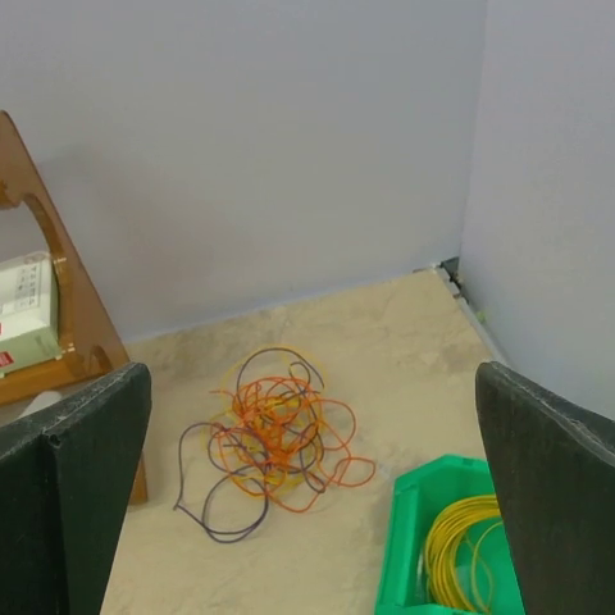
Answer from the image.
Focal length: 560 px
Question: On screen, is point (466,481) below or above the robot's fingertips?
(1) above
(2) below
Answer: (2) below

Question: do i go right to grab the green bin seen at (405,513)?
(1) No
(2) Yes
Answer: (2) Yes

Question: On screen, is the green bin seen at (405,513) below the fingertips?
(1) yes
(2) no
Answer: (1) yes

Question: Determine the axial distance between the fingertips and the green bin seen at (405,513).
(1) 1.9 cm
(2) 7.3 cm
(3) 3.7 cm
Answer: (2) 7.3 cm

